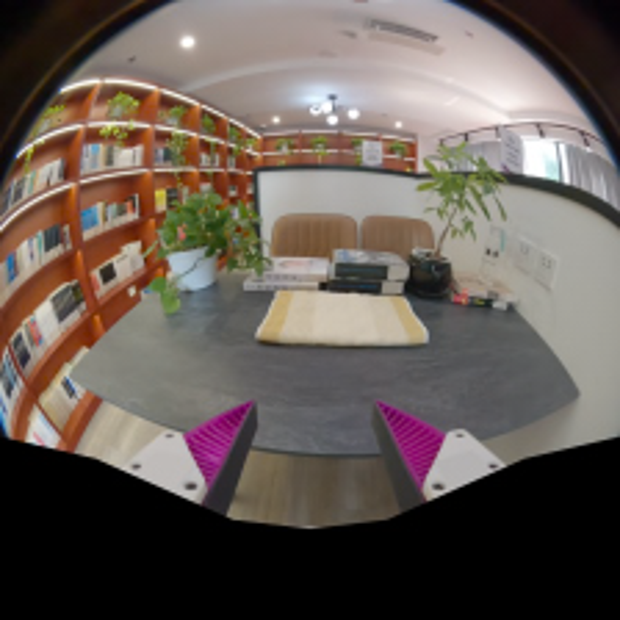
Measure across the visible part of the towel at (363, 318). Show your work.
Physical span ≈ 33.3 cm
Endpoints: (267, 318), (416, 318)
Span in the image = 416 - 267 = 149 px
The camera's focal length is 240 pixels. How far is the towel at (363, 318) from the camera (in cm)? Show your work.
Distance from the camera = focal length · physical span / span in the image = 240 · 33.3 / 149 = 53.6 cm
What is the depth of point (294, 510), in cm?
76.7
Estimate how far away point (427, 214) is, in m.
1.330
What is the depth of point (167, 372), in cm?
38.0
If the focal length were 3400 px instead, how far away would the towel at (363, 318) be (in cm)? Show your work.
Distance from the camera = focal length · physical span / span in the image = 3400 · 33.3 / 149 = 759.9 cm
